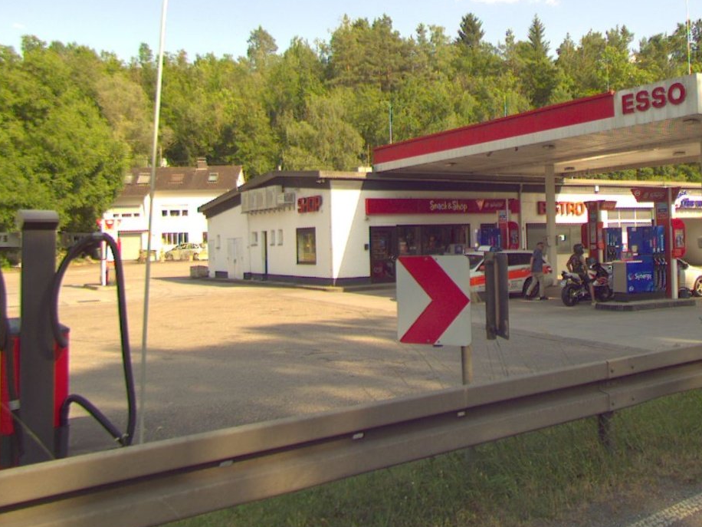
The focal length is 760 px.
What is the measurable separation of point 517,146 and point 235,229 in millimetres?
19488

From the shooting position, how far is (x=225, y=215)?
4016cm

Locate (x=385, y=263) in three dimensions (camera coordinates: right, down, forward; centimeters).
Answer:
(151, -1, 3231)

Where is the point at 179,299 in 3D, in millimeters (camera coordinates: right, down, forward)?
(-5835, 1167, 26886)

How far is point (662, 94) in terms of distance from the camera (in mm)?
17331

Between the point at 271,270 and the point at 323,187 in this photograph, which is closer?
the point at 323,187

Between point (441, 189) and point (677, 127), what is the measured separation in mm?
12127

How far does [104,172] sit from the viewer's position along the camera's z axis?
231 feet

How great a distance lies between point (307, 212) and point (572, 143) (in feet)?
37.9

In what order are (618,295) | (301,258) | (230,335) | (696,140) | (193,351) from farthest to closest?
(301,258) → (696,140) → (618,295) → (230,335) → (193,351)

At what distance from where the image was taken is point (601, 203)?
29.0 m

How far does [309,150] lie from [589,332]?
66.1 meters

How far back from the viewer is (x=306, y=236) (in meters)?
32.6

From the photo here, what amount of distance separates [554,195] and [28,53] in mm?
49837

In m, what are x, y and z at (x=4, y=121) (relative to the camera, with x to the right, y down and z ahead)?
(-26.26, -10.43, 59.65)

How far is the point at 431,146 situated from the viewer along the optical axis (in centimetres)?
2625

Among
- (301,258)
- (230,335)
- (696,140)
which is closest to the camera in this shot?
(230,335)

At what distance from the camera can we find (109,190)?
70.7 meters

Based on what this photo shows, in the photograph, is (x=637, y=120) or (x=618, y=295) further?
(x=618, y=295)

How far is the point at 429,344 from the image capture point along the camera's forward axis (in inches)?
546

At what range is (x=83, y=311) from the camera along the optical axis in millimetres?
23159

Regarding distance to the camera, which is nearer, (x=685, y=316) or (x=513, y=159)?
(x=685, y=316)

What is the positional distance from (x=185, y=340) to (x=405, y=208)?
16254 mm
